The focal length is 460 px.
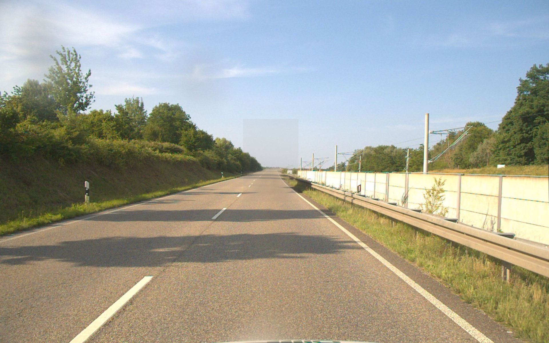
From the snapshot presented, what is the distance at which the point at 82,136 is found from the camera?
25.9 m

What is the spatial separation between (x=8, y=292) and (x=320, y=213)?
12066 millimetres

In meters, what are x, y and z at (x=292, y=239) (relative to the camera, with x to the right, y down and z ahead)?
(0.31, 1.52, 10.41)

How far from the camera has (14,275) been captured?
6.49 meters

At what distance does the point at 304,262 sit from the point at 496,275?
2956 millimetres

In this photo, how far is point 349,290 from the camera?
599 cm

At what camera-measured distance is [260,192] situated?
30.7m

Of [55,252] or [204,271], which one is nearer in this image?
[204,271]

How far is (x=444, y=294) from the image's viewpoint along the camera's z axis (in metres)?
5.93

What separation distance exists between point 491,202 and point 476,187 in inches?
79.3

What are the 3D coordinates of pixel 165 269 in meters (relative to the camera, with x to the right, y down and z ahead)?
(-1.73, 1.46, 7.04)

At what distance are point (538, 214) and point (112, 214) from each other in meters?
17.8

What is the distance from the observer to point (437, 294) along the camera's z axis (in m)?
5.79

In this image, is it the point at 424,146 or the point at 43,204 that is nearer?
the point at 43,204

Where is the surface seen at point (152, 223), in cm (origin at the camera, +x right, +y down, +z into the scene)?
(-352, 146, 1282)

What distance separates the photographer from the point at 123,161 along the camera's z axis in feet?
106

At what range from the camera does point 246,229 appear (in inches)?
476

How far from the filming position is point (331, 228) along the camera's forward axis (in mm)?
12315

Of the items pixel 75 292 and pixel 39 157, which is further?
pixel 39 157

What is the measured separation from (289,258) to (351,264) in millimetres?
1101

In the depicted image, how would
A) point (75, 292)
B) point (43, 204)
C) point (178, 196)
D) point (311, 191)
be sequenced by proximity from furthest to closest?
point (311, 191) > point (178, 196) > point (43, 204) > point (75, 292)

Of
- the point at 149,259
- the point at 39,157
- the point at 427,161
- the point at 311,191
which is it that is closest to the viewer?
the point at 149,259

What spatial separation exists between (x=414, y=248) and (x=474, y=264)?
4.72 ft
